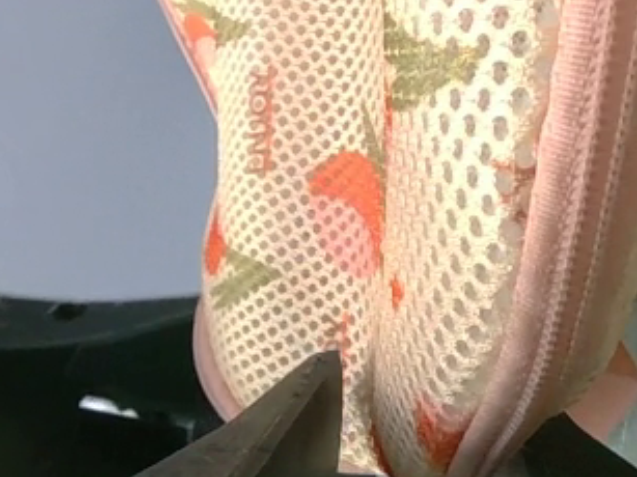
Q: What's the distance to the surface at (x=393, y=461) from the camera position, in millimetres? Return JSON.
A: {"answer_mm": 134}
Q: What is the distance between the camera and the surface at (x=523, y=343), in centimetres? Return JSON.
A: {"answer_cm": 9.9}
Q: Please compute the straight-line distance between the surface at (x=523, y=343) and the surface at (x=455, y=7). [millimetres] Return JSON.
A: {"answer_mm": 42}
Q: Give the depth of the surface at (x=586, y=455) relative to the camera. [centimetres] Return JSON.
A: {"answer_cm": 9.1}
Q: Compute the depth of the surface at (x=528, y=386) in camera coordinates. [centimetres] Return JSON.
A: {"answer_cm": 10.2}
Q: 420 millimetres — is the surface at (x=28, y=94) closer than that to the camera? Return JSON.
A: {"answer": false}
